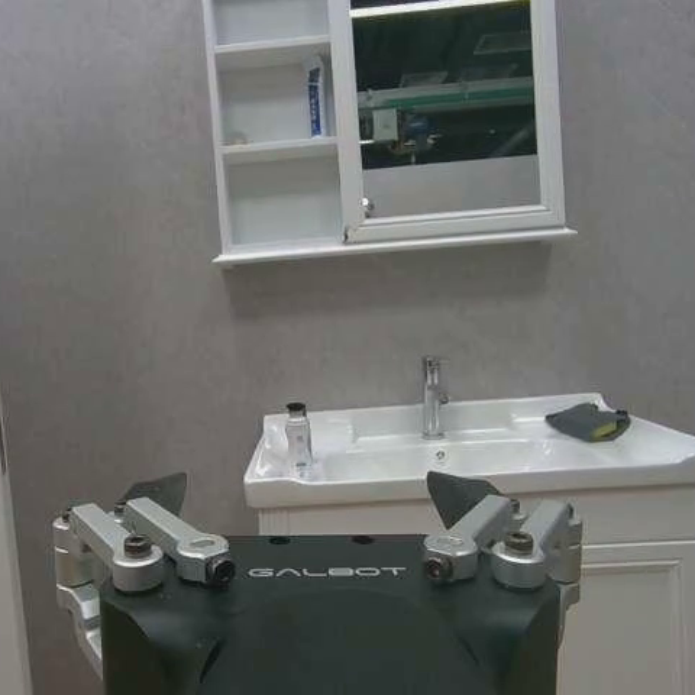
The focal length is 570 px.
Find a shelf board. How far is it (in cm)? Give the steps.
Location: (281, 51)
Opposite edges: (217, 59), (329, 46)
Apparent span = sqrt((329 - 217)^2 + (59 - 46)^2) = 113 px
Actual span: about 25.1 cm
Depth = focal length * actual span / apparent span = 570 * 25.1 / 113 = 126.6 cm
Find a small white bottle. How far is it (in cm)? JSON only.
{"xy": [297, 423], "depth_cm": 99.4}
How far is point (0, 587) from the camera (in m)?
0.873
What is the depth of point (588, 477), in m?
0.885
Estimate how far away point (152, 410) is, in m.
1.407
